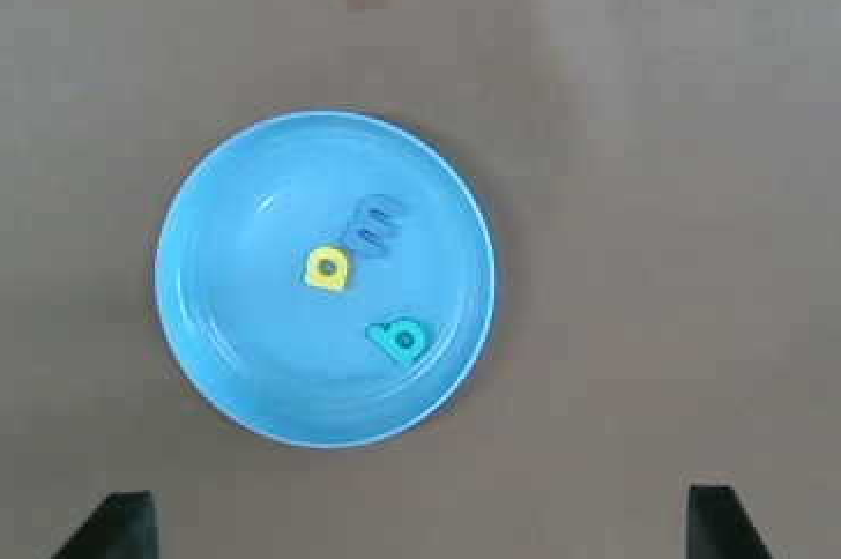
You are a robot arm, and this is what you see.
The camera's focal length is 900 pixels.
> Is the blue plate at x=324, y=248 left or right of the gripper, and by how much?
8.5 centimetres to the left
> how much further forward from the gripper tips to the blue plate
Approx. 36.9 centimetres
